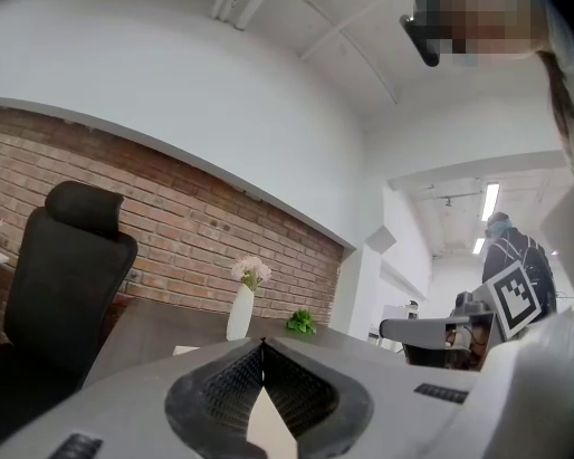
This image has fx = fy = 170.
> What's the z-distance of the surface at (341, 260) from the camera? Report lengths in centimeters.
about 150.0 cm
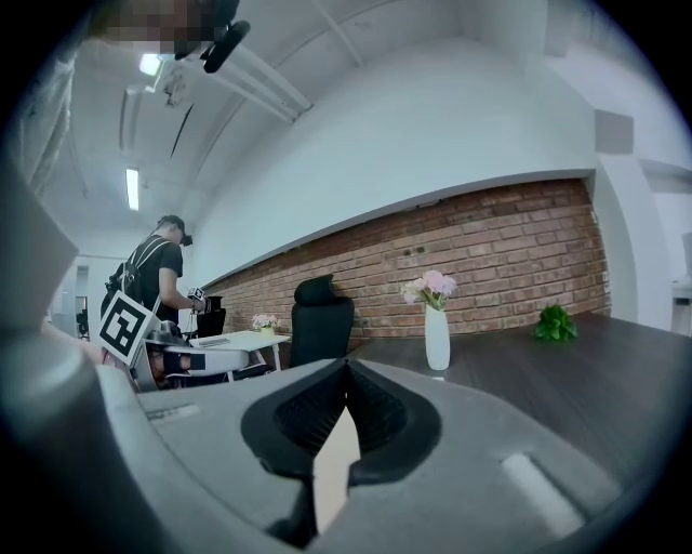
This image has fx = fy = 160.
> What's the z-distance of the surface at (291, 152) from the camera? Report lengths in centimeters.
about 118.9 cm
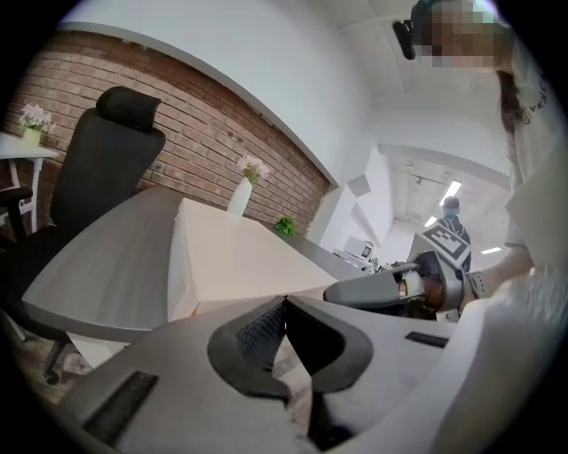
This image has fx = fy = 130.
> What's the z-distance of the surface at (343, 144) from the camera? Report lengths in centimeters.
about 120.5 cm
